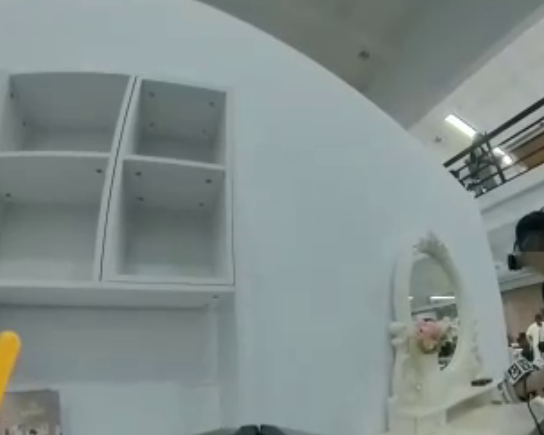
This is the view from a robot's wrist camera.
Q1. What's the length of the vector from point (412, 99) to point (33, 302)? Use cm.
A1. 583.6cm.

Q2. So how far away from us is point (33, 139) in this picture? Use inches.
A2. 31.6in.

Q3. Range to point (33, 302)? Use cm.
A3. 56.8cm.

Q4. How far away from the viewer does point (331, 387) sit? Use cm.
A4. 81.0cm.

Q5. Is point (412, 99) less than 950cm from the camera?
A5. Yes.

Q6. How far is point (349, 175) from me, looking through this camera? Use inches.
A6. 51.3in.

